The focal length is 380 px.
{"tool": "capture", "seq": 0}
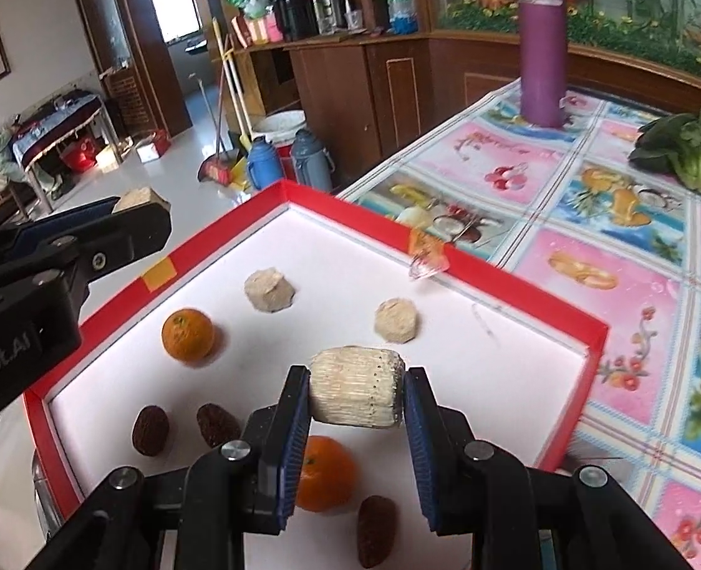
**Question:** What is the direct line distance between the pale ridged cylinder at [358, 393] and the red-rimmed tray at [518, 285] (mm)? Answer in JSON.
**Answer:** {"answer_mm": 133}

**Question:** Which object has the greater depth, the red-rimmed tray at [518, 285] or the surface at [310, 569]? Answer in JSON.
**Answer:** {"answer": "red-rimmed tray at [518, 285]"}

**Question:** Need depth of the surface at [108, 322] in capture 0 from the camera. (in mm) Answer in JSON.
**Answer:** {"answer_mm": 228}

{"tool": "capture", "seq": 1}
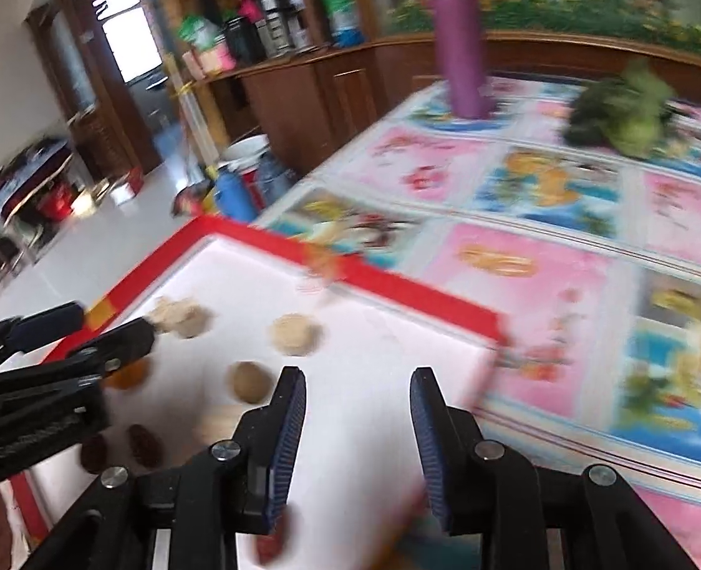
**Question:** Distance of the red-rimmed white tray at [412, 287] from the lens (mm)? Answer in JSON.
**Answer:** {"answer_mm": 209}

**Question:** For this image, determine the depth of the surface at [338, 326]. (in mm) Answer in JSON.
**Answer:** {"answer_mm": 230}

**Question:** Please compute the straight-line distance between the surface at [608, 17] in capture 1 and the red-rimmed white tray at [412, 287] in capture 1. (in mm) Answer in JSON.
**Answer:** {"answer_mm": 1245}

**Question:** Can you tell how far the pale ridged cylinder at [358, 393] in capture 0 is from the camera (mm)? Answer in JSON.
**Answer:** {"answer_mm": 108}

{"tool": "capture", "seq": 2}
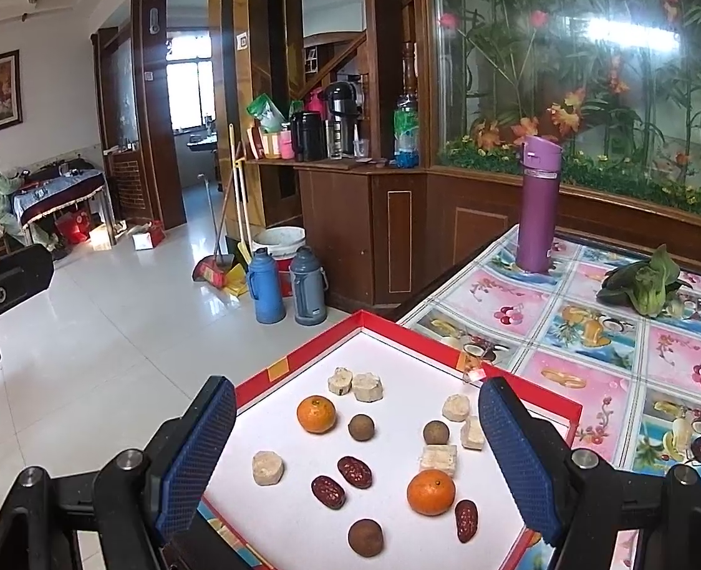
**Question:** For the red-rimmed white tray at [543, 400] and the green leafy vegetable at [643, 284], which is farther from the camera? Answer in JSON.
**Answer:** {"answer": "green leafy vegetable"}

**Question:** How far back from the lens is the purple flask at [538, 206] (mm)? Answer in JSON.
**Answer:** {"answer_mm": 546}

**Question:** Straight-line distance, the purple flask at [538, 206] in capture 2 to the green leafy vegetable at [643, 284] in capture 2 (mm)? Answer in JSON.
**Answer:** {"answer_mm": 208}

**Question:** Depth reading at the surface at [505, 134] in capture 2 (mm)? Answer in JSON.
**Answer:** {"answer_mm": 1316}

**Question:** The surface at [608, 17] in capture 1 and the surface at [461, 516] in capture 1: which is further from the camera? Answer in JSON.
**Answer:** {"answer": "surface at [608, 17] in capture 1"}

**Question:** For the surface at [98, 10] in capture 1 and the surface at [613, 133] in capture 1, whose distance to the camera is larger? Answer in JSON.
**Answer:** {"answer": "surface at [98, 10] in capture 1"}

